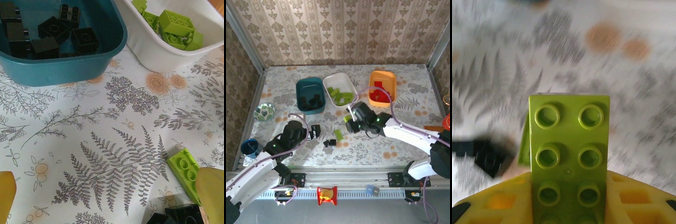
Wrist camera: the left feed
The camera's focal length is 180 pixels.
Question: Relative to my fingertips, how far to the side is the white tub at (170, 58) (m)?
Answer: right by 0.094

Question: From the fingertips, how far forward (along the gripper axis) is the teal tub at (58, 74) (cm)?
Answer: 13.8

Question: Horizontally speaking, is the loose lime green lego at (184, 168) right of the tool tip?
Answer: Yes

